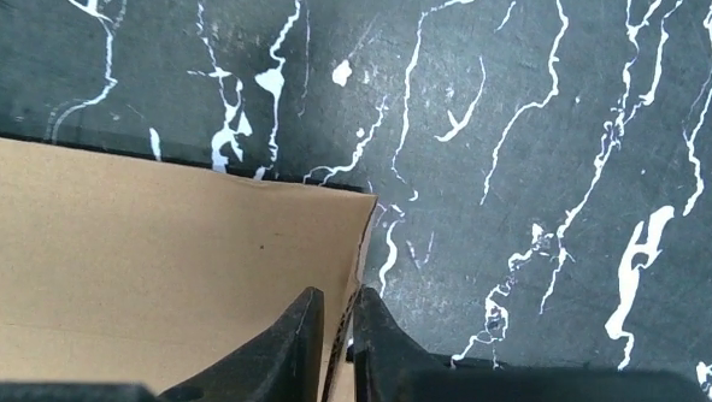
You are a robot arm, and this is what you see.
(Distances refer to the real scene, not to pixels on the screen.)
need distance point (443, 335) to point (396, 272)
30 millimetres
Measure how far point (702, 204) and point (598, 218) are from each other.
39 millimetres
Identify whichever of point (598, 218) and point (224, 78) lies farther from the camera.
point (598, 218)
